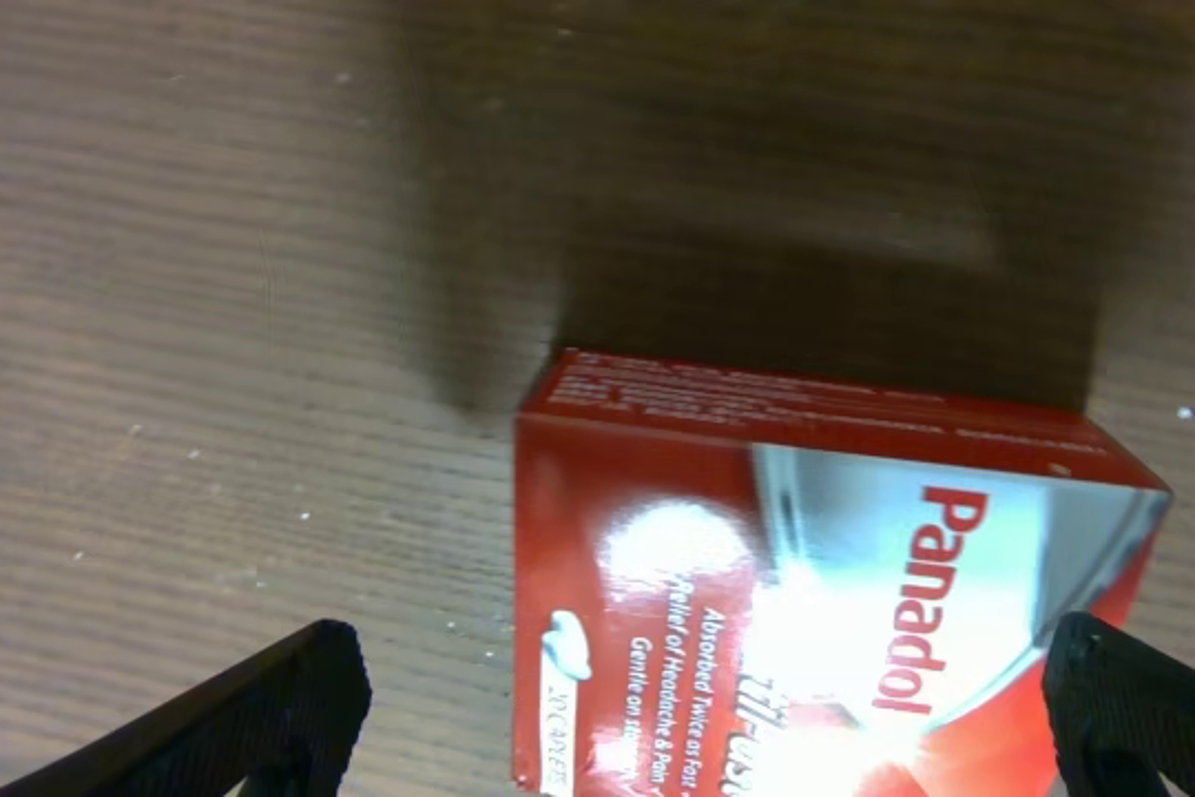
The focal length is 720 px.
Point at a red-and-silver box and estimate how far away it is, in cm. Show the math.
Pixel: (811, 550)
Endpoints: (515, 572), (1137, 577)
Size in pixels = sqrt((1137 - 515)**2 + (577 - 572)**2) = 622 px
True size ~ 8.3 cm
Distance = focal length * true size / size in pixels = 720 * 8.3 / 622 = 9.6 cm
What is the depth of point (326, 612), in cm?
14.6
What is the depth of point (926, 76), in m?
0.100
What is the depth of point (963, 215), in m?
0.107
